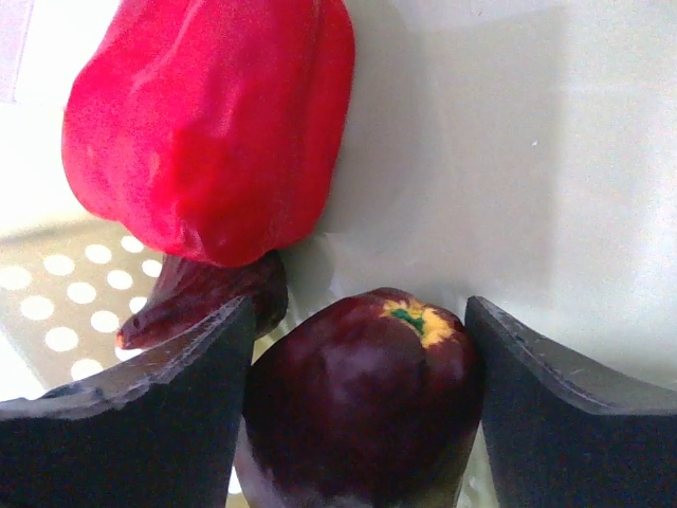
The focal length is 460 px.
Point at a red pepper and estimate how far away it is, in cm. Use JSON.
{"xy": [213, 127], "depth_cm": 11.1}
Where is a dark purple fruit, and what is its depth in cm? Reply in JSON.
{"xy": [355, 413], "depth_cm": 10.5}
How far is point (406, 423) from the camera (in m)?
0.106
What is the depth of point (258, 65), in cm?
11.4
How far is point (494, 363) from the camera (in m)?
0.109
